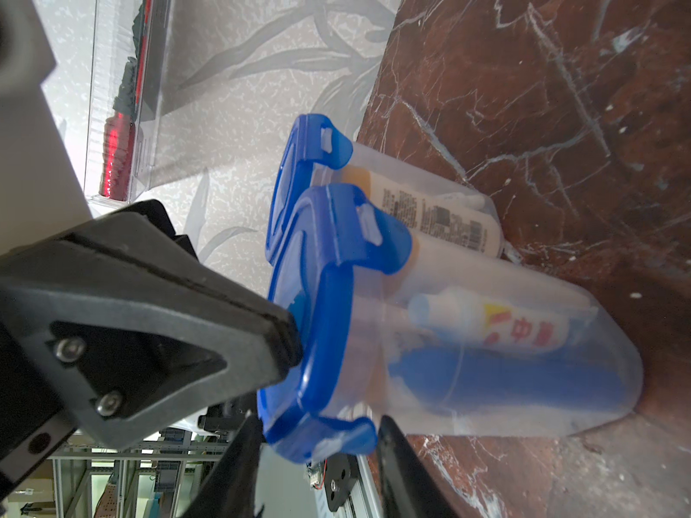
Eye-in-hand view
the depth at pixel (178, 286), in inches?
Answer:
2.9 inches.
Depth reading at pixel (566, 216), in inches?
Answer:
6.9 inches.
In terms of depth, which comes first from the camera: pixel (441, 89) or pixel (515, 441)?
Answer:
Pixel (515, 441).
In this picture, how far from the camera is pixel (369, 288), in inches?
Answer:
3.1 inches.
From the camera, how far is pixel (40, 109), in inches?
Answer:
3.3 inches.
